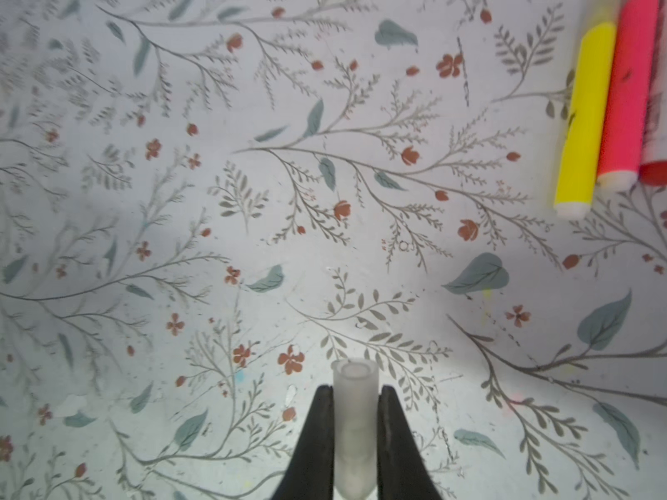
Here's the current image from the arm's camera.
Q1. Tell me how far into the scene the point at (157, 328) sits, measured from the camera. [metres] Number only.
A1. 0.216

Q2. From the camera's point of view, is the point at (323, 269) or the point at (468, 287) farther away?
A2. point at (323, 269)

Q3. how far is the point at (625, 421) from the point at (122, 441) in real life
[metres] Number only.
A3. 0.301

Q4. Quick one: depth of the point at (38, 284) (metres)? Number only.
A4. 0.263

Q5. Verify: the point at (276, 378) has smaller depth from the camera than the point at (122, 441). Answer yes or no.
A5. yes

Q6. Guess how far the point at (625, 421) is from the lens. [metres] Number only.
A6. 0.121

